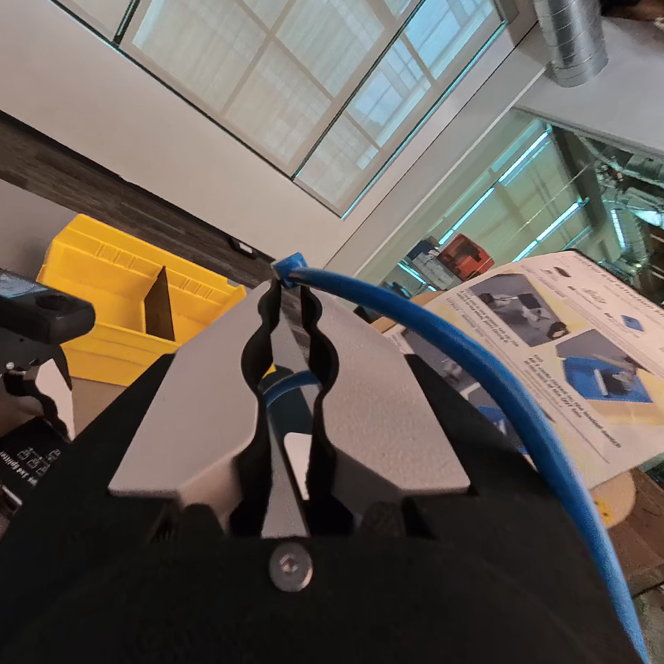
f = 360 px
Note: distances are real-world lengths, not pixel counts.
How far would I have to move to get from pixel <311, 283> to pixel <573, 204> in a straight line?
615 centimeters.
Determine the distance from pixel <663, 107> to pixel <114, 85>.
352 centimeters.
I'm trying to tell which is farther from the camera, pixel <311, 283> or pixel <114, 85>.
Pixel <114, 85>.
camera to pixel <655, 364> distance pls
45 centimeters.
So how far away from us is pixel <83, 160> in this picture?
232 centimeters.
Pixel <573, 204> farther than pixel <638, 429> by?
471 centimeters.
